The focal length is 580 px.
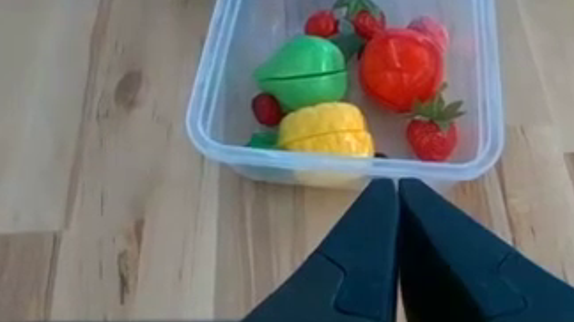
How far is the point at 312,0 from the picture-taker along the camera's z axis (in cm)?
40.7

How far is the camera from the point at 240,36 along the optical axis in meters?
0.37

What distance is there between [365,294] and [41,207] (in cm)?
34.3

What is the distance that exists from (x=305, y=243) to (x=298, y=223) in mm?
13

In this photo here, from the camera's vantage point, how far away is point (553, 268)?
0.33m

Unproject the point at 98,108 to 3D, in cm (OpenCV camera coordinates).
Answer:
(-12.6, -3.6, 40.2)

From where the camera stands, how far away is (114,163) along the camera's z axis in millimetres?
381

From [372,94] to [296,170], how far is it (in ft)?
0.26

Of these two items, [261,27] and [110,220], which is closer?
[110,220]

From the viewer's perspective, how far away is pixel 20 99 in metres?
0.41

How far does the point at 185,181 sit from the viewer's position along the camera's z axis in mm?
370

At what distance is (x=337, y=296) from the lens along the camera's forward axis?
0.07 meters

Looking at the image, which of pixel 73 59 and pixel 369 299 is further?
pixel 73 59

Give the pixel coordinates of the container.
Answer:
(346,57)

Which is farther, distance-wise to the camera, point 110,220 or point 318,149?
point 110,220

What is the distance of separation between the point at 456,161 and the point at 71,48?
0.28 metres

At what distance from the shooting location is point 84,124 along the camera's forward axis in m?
0.40

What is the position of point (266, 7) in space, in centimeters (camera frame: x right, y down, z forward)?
(-1.4, -10.8, 40.0)
